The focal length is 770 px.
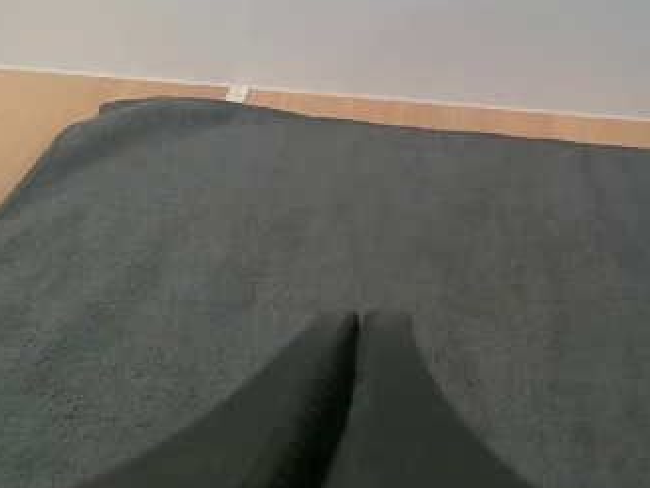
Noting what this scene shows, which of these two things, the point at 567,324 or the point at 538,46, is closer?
the point at 567,324

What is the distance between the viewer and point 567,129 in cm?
45.1

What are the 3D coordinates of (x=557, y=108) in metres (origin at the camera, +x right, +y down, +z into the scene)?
(0.146, -0.085, 0.467)

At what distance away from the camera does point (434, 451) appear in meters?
0.079

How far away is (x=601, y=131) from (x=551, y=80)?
44 mm

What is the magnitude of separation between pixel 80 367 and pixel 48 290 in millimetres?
50

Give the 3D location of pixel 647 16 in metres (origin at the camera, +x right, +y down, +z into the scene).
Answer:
(0.188, -0.132, 0.418)

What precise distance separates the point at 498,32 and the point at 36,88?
0.945 ft

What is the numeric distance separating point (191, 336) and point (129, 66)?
0.248 m

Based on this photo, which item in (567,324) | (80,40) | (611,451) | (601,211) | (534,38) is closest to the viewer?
(611,451)

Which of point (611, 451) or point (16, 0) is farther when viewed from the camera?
point (16, 0)

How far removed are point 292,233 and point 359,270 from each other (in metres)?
0.042

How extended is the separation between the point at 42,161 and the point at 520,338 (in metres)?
0.265

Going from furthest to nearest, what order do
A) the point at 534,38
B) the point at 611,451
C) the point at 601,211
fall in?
the point at 534,38 > the point at 601,211 > the point at 611,451

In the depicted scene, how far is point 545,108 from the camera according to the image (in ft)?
1.537

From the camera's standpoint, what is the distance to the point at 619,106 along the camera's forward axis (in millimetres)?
458

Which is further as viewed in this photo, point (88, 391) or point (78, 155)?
point (78, 155)

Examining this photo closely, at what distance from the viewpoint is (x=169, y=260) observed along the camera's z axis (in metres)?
0.358

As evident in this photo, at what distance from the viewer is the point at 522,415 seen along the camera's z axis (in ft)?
0.923

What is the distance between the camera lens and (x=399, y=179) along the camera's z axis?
16.04 inches

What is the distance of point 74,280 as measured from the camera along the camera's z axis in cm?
34.9

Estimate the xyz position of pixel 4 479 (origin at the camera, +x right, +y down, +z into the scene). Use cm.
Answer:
(-10.1, 7.4, 27.4)

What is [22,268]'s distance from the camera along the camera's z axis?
0.357 metres
